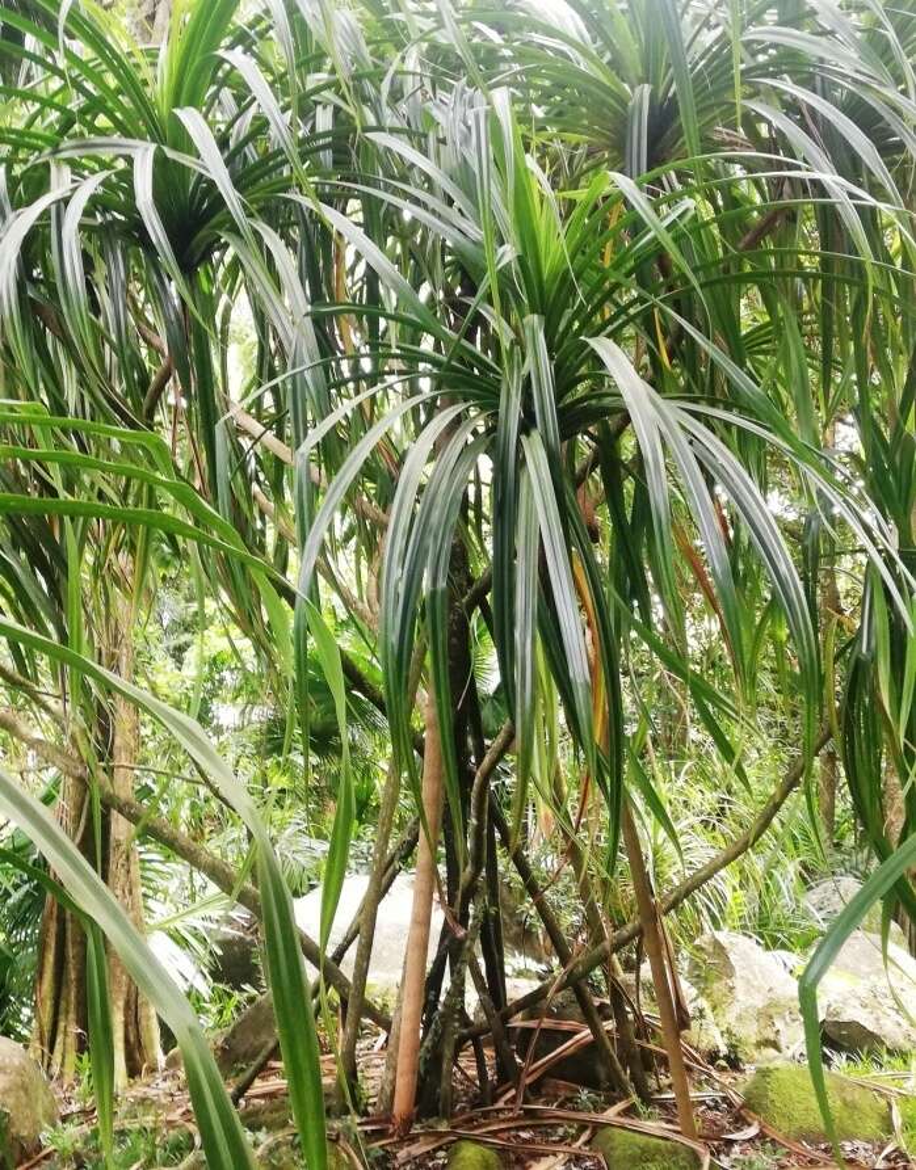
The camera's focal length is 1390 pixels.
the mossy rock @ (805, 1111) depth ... 424 cm.
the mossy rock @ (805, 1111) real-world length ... 47 cm.
